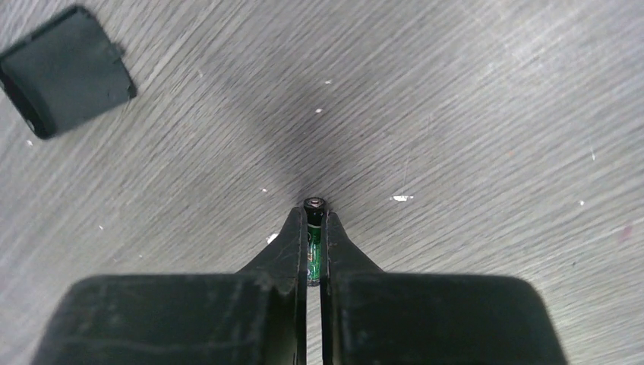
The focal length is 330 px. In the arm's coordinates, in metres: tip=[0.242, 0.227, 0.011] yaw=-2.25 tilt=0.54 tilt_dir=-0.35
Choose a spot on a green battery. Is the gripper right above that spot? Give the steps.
Green battery: pixel (314, 203)
Where the gripper would land: (318, 217)
Gap right in the image ~ -0.001 m
Gap up in the image ~ 0.008 m
Image right, in the arm's axes = (cos(yaw), sin(yaw)) = (cos(-2.25), sin(-2.25)) = (-0.628, -0.778)
Image up, in the arm's axes = (-sin(yaw), cos(yaw)) = (0.778, -0.628)
Move = gap right * image right + gap up * image up = -0.001 * (-0.628, -0.778) + 0.008 * (0.778, -0.628) = (0.007, -0.004) m
Goal = tip + move = (0.242, 0.227) + (0.007, -0.004) = (0.249, 0.223) m
Length of the move = sqrt(0.007**2 + (-0.004)**2) = 0.008 m
Lined up (within 0.02 m)? 0.008 < 0.02, so yes
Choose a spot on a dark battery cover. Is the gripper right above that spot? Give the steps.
Dark battery cover: pixel (65, 80)
Where the gripper would land: (318, 217)
Gap right in the image ~ -0.112 m
Gap up in the image ~ 0.060 m
Image right, in the arm's axes = (cos(yaw), sin(yaw)) = (cos(-2.25), sin(-2.25)) = (-0.628, -0.778)
Image up, in the arm's axes = (-sin(yaw), cos(yaw)) = (0.778, -0.628)
Move = gap right * image right + gap up * image up = -0.112 * (-0.628, -0.778) + 0.060 * (0.778, -0.628) = (0.117, 0.049) m
Goal = tip + move = (0.242, 0.227) + (0.117, 0.049) = (0.359, 0.276) m
Length of the move = sqrt(0.117**2 + 0.049**2) = 0.127 m
Lined up (within 0.02 m)? 0.127 >= 0.02, so no
